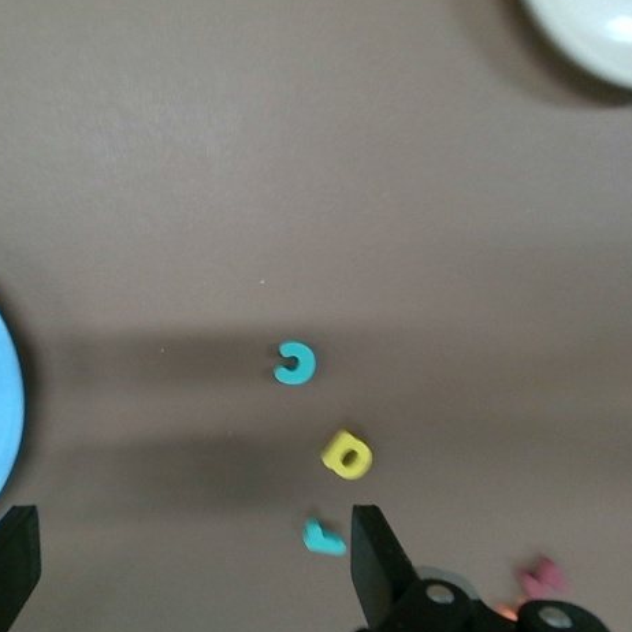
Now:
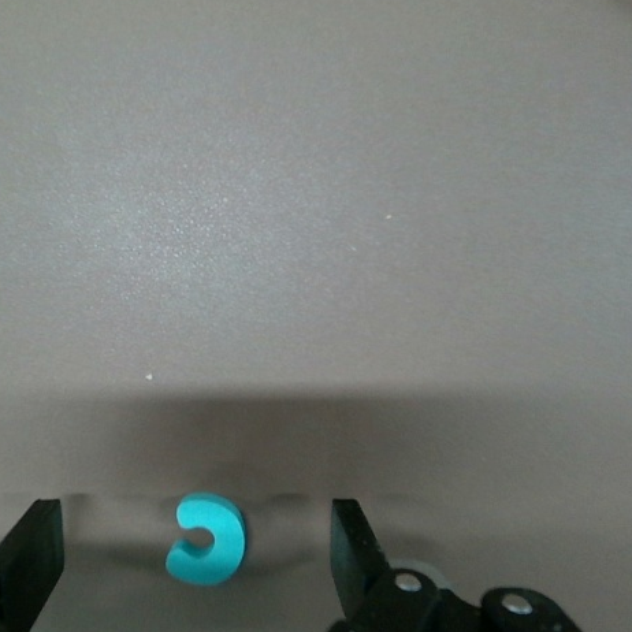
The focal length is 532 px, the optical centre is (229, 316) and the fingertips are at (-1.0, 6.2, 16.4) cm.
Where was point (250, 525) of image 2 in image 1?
[318, 355]
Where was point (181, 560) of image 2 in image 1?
[282, 372]
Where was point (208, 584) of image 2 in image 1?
[296, 383]
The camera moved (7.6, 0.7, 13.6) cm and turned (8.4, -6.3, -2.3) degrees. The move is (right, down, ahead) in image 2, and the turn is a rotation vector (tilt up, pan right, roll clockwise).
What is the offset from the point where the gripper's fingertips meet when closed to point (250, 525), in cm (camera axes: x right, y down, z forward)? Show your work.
In image 1: (318, 355)
Lens distortion: small
Without the rotation = (318, 355) rotated by (-8.4, 6.3, 2.3) degrees = (379, 442)
Shift in x = 379 − 250 = 129 px
Pixels from centre = 379 − 229 = 150 px
Depth = (focal length × move right − pixels from centre × move ahead) / shift = (532 × 7.6 − 150 × 13.6) / 129 = (4043.2 − 2040) / 129 = 2003.2 / 129 = 15.5 cm
Right of the camera = (x − centre x) × depth / focal length = (250 − 229) × 15.5 / 532 = 0.6 cm
Down from the camera = (y − centre y) × depth / focal length = (525 − 316) × 15.5 / 532 = 6.1 cm
From the fingertips = (right, down, depth) − fingertips = (0.6, 6.1, 15.5) − (-1.0, 6.2, 16.4) = (1.6, -0.1, -0.9) cm
Between the fingers? yes
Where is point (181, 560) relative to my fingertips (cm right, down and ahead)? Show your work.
In image 1: (282, 372)
Lens distortion: small
Without the rotation = (282, 372) rotated by (-8.4, 6.3, 2.3) degrees = (340, 458)
Shift in x = 340 − 181 = 159 px
Pixels from centre = 340 − 229 = 111 px
Depth = (focal length × move right − pixels from centre × move ahead) / shift = (532 × 7.6 − 111 × 13.6) / 159 = (4043.2 − 1509.6) / 159 = 2533.6 / 159 = 15.9 cm
Right of the camera = (x − centre x) × depth / focal length = (181 − 229) × 15.9 / 532 = -1.4 cm
Down from the camera = (y − centre y) × depth / focal length = (560 − 316) × 15.9 / 532 = 7.3 cm
From the fingertips = (right, down, depth) − fingertips = (-1.4, 7.3, 15.9) − (-1.0, 6.2, 16.4) = (-0.4, 1.1, -0.5) cm
Between the fingers? maybe
